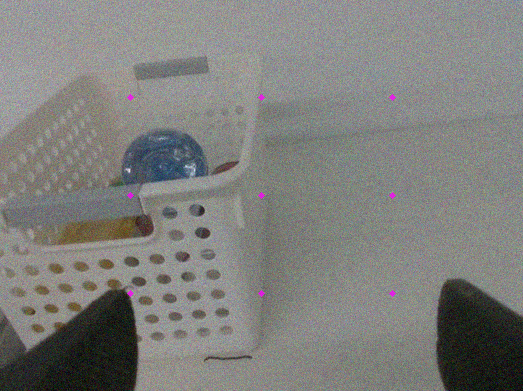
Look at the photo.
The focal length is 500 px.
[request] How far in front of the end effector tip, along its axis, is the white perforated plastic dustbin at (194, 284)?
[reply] About 13.8 cm.
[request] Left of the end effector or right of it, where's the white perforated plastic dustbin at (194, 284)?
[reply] Left.
